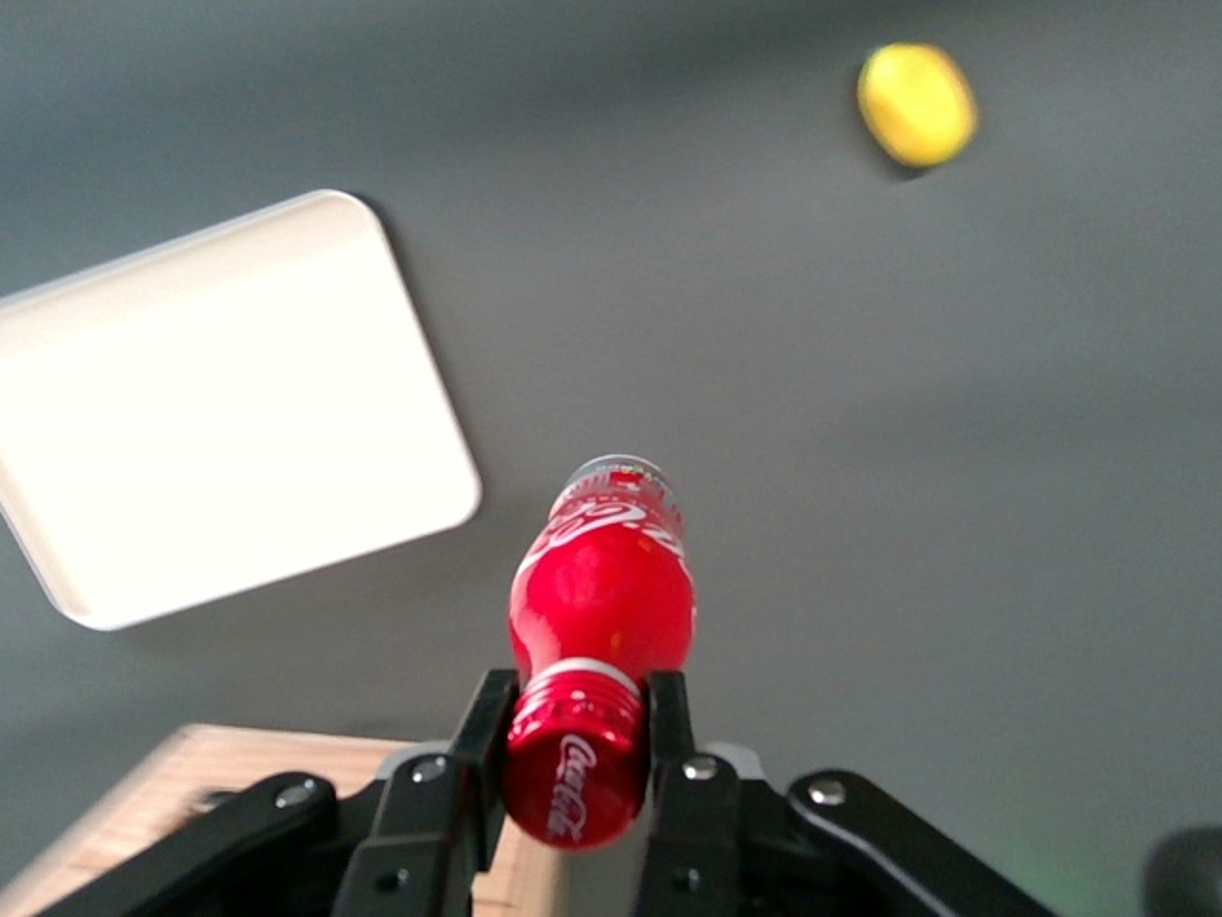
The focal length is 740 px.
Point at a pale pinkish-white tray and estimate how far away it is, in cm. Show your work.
Pixel: (210, 459)
Opposite edges: (155, 248), (270, 582)
Size in the image = √((270 − 155)² + (582 − 248)²) = 353 px
True size ≈ 26.2 cm
Depth = focal length × true size ÷ size in the image = 740 × 26.2 ÷ 353 = 54.9 cm
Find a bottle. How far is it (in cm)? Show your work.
Pixel: (604, 593)
Opposite edges: (512, 650), (686, 656)
Size in the image = √((686 − 512)² + (656 − 650)²) = 174 px
True size ≈ 4.0 cm
Depth = focal length × true size ÷ size in the image = 740 × 4.0 ÷ 174 = 17.0 cm
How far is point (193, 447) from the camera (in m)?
0.56
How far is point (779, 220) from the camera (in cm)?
51.4
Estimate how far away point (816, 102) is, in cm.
49.4
